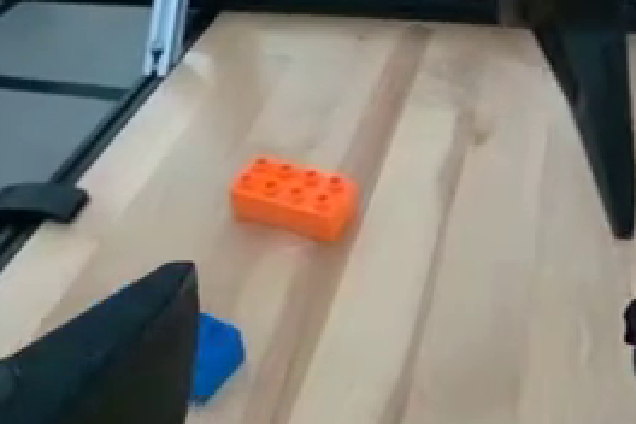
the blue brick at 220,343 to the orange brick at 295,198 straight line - 9.8 cm
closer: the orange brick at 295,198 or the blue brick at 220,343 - The blue brick
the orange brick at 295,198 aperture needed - 3.5 cm
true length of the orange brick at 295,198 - 6.6 cm
